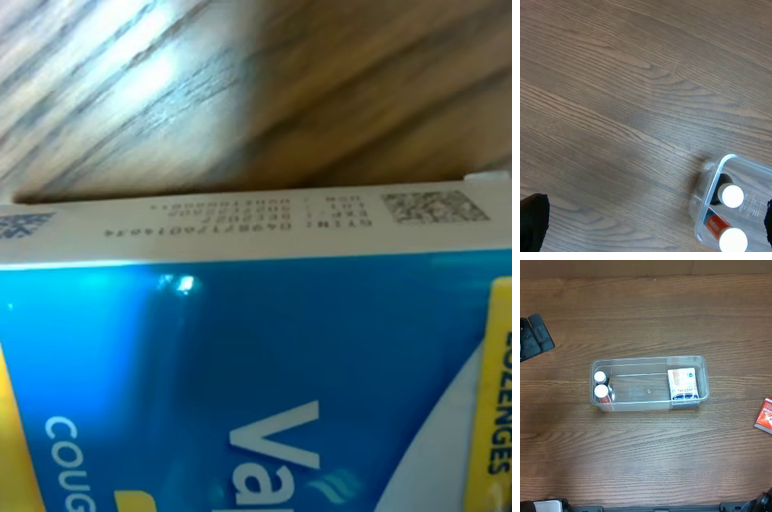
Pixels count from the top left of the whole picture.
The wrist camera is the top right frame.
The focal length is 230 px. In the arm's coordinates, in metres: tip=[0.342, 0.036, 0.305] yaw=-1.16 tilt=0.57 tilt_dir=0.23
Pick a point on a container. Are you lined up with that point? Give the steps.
Container: at (712, 188)
Going straight down, the gripper lands at: (635, 163)
Error right in the image: about 0.107 m
Error up in the image: about -0.030 m
Image right, in the arm's axes = (cos(yaw), sin(yaw)) = (cos(-1.16), sin(-1.16)) = (0.399, -0.917)
Image up, in the arm's axes = (-sin(yaw), cos(yaw)) = (0.917, 0.399)
Move = error right * image right + error up * image up = 0.107 * (0.399, -0.917) + (-0.030) * (0.917, 0.399) = (0.015, -0.110) m
Target = tip + move = (0.342, 0.036) + (0.015, -0.110) = (0.357, -0.074) m
Length of the move = sqrt(0.015^2 + (-0.110)^2) = 0.111 m
Lined up (within 0.02 m)? 0.111 >= 0.02, so no
